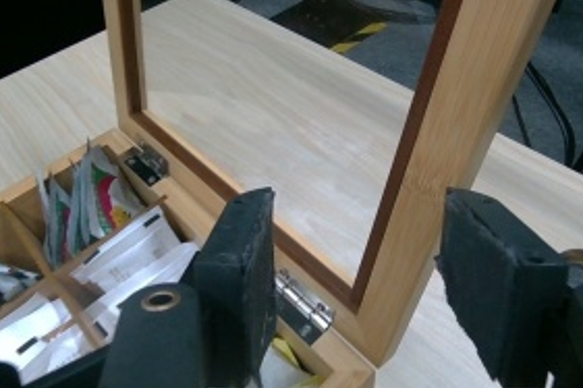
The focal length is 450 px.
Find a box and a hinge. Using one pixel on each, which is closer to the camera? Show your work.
Box: at (403, 148), depth: about 14.4 cm
Hinge: at (306, 312), depth: about 20.9 cm
Comparison: 14.4 < 20.9
Closer: box
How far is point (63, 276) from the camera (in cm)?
23.1
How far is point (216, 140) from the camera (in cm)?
23.7
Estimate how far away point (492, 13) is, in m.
0.109
